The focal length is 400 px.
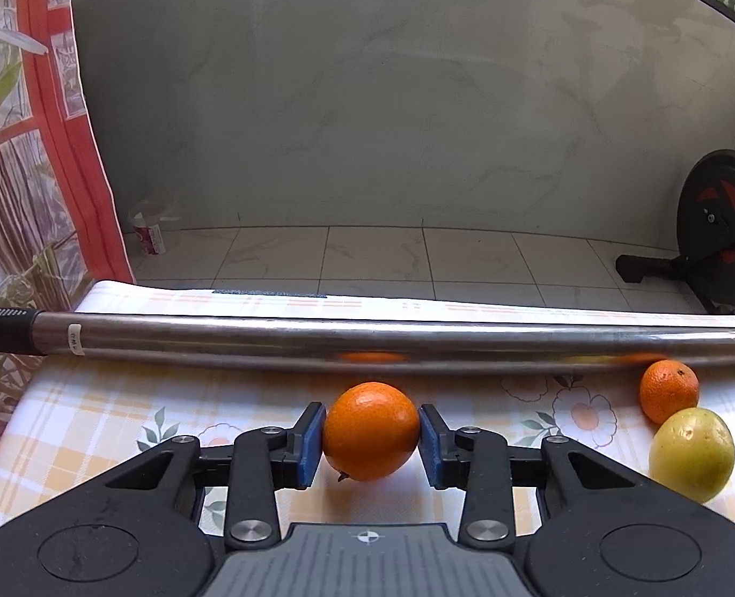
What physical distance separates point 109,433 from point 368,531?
0.559 ft

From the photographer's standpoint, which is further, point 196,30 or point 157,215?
point 157,215

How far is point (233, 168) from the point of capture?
114.6 centimetres

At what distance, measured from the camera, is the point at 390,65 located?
0.952 metres

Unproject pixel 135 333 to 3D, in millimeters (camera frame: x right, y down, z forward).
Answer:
(-127, 18, 193)

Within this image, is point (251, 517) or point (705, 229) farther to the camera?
point (705, 229)

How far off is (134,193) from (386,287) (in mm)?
914

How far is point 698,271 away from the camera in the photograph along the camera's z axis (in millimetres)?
961

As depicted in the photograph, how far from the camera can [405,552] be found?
0.178ft

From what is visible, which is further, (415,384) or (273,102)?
(273,102)

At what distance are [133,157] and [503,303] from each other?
1.217 meters

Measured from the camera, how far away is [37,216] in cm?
42.2

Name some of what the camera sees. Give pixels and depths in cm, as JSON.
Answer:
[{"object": "metal bar", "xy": [377, 339], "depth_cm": 19.1}, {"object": "orange", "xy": [372, 431], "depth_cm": 12.0}]

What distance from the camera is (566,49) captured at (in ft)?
2.861

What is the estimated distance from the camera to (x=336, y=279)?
1.079m

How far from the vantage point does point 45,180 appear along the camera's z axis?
42.2 centimetres

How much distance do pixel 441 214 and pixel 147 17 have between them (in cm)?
111.2

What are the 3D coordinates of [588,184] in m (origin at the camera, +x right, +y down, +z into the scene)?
(0.719, -0.381, 1.135)
